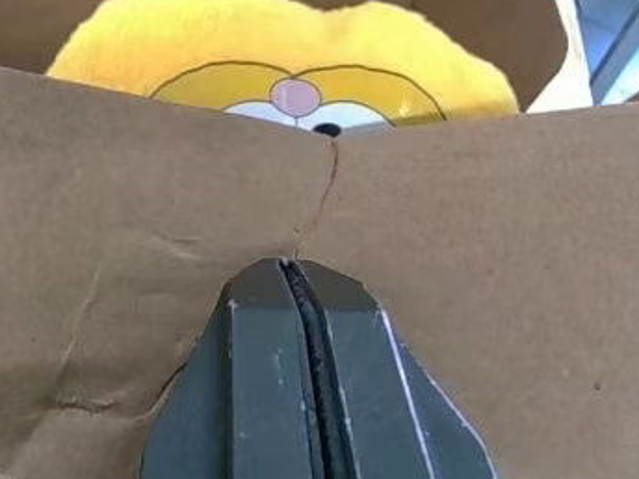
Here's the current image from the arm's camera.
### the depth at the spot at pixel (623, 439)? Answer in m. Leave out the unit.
0.111

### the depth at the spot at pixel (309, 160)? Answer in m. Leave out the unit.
0.112

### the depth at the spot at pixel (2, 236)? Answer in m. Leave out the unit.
0.098

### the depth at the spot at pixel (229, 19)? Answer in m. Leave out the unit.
0.144

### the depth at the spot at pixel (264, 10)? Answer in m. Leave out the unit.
0.148

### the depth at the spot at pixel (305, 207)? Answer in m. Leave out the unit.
0.109

